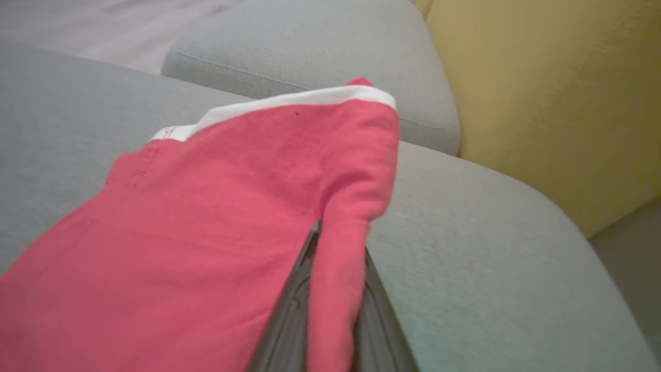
Where along the depth axis is pixel (388, 257), counting from the camera?
[1] 0.35 meters
[2] 0.18 meters
2
Where along the depth axis is pixel (476, 171), counting from the camera?
[1] 0.32 meters
[2] 0.58 meters
1
Where along the depth axis is pixel (276, 25), counting from the camera?
[1] 0.51 meters
[2] 0.36 meters
1
Where along the depth axis is pixel (501, 230), counting from the camera?
[1] 0.49 meters
[2] 2.07 meters
[3] 0.24 meters
[4] 1.01 meters
3
Where along the depth axis is pixel (588, 337), counting from the camera?
[1] 0.09 meters
[2] 0.38 meters
[3] 0.04 meters
[4] 0.18 meters
4
Where along the depth axis is pixel (556, 55), counting from the camera?
[1] 0.57 meters
[2] 0.12 meters
[3] 0.34 meters
[4] 0.20 meters
3
the depth at pixel (517, 210)?
[1] 0.13 meters
[2] 0.28 meters
2
how far is it pixel (476, 171) to pixel (501, 230)
[1] 0.05 meters
[2] 0.24 meters
[3] 0.11 meters
3
